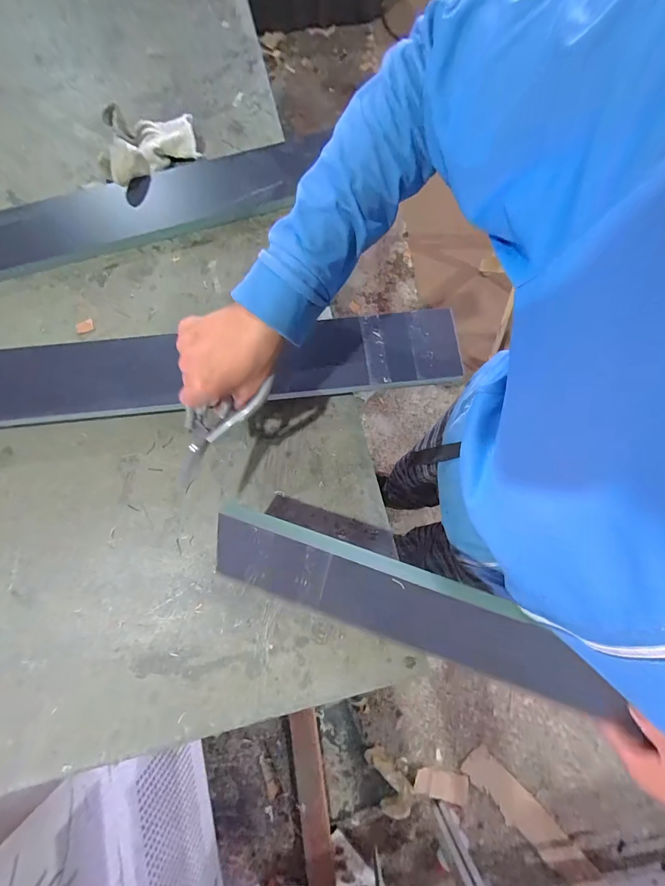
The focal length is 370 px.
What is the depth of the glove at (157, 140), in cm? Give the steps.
Edges: (104, 157), (200, 156)
Actual size ≈ 13.0 cm
Size in the image = sqrt((200 - 104)^2 + (157 - 156)^2) = 96 px
Depth = focal length * actual size / size in the image = 370 * 13.0 / 96 = 50.1 cm
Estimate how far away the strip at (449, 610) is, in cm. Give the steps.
Edges: (217, 543), (626, 702)
Actual size ≈ 39.7 cm
Size in the image = sqrt((626 - 217)^2 + (702 - 543)^2) = 439 px
Depth = focal length * actual size / size in the image = 370 * 39.7 / 439 = 33.5 cm
